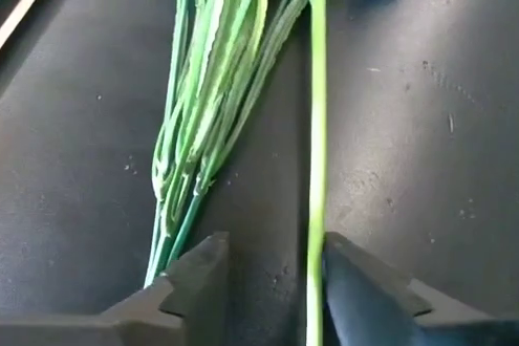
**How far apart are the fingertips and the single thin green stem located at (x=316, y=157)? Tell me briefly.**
It measures 1.3 inches.

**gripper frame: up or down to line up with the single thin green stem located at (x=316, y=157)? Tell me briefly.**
Shift up.

